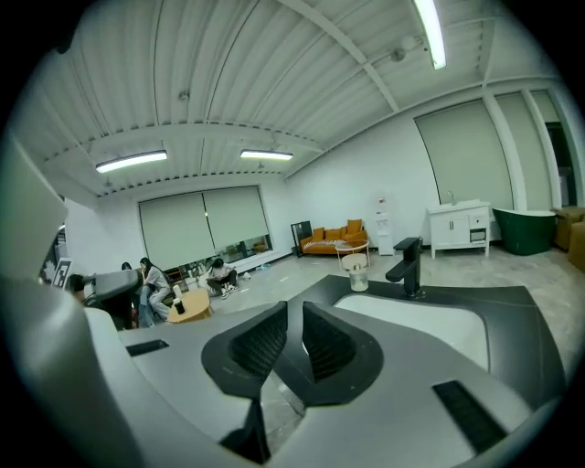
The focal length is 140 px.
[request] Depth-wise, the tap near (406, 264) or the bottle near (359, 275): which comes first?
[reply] The tap is nearer the lens.
